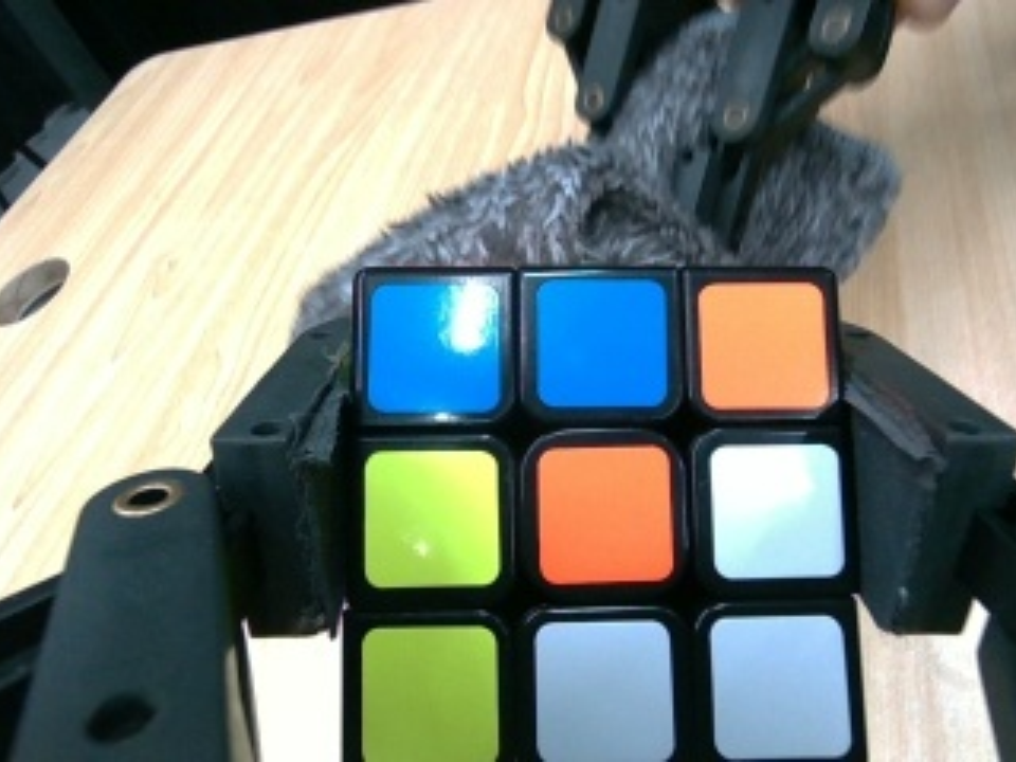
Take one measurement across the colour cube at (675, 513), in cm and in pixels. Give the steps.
Physical size: about 5.8 cm
Endpoints: (352, 516), (850, 512)
Size in pixels = sqrt((850 - 352)^2 + (516 - 512)^2) = 498 px
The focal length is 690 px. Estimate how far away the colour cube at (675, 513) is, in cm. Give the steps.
Depth = focal length * physical size / size in pixels = 690 * 5.8 / 498 = 8.0 cm
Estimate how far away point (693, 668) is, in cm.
7.7
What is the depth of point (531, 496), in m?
0.081
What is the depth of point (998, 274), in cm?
22.0
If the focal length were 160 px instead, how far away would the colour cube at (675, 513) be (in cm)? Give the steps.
Depth = focal length * physical size / size in pixels = 160 * 5.8 / 498 = 1.9 cm
